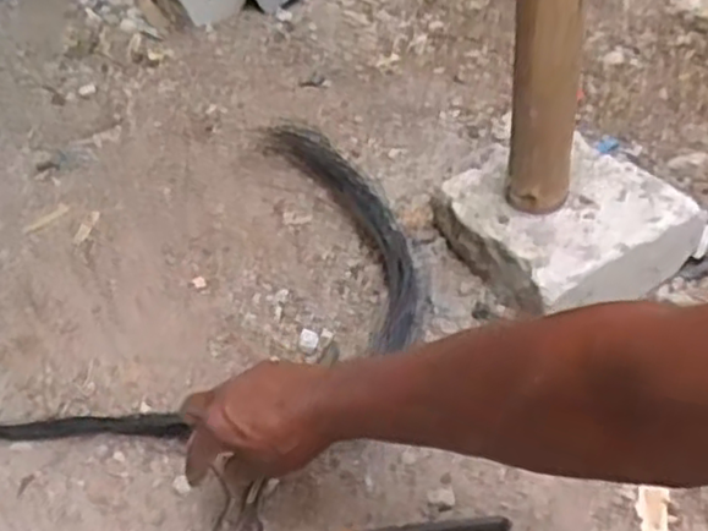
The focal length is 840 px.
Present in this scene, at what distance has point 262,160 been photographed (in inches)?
38.49

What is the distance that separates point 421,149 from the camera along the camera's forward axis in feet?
3.084

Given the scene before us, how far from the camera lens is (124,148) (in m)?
1.045

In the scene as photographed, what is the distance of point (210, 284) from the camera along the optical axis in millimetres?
845

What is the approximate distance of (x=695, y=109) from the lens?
1.014m

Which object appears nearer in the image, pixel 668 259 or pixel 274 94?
pixel 668 259

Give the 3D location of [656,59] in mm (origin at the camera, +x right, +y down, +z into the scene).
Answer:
(405, -276, 1105)

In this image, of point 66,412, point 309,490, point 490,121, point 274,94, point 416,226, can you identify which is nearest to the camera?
point 309,490

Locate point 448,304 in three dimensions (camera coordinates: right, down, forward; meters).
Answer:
(0.089, 0.036, 0.787)

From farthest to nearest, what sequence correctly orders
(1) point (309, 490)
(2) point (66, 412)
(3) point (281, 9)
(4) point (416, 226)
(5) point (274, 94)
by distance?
(3) point (281, 9)
(5) point (274, 94)
(4) point (416, 226)
(2) point (66, 412)
(1) point (309, 490)

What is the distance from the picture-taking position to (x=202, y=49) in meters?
1.211

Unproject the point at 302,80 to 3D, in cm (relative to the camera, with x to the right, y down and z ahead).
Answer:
(-6.8, -24.5, 111.0)

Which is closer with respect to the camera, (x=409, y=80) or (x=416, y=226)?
(x=416, y=226)

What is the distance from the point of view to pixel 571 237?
2.403 ft

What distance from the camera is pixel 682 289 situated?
77.7 centimetres

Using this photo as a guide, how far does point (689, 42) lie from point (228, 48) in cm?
64.7

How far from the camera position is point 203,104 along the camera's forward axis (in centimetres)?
109.9

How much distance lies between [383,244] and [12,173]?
49.3cm

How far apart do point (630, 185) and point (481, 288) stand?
0.562ft

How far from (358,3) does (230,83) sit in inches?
11.40

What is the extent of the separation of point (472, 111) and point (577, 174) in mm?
256

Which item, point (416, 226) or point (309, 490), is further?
point (416, 226)

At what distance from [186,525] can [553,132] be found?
43.7 centimetres
